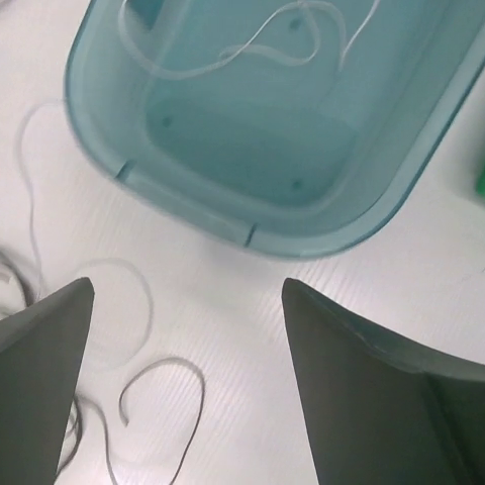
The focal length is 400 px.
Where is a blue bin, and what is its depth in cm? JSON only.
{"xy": [280, 123], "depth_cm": 35.0}
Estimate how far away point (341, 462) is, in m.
0.094
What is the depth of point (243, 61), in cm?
35.2
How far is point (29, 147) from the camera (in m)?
0.384
